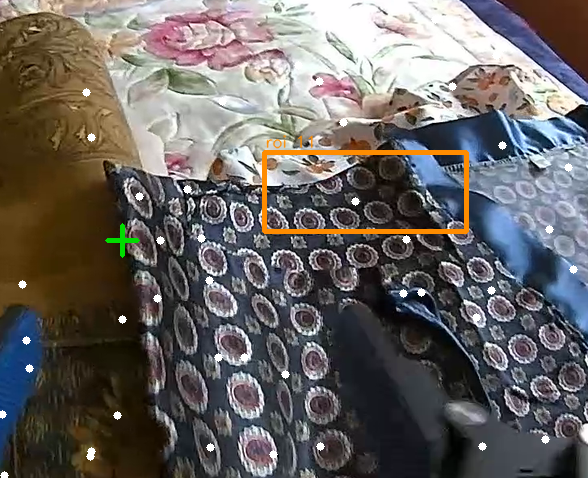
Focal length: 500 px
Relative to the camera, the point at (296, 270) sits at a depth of 9 inches.
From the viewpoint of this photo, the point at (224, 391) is 6 inches away.
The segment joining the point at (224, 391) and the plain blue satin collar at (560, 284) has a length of 8 inches.
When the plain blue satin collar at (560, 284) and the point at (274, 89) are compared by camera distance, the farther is the point at (274, 89).
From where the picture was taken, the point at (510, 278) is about 10 inches away.
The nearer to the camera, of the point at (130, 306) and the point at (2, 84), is the point at (130, 306).
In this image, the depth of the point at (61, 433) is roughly 5 inches.
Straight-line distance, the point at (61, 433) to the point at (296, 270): 5 inches.
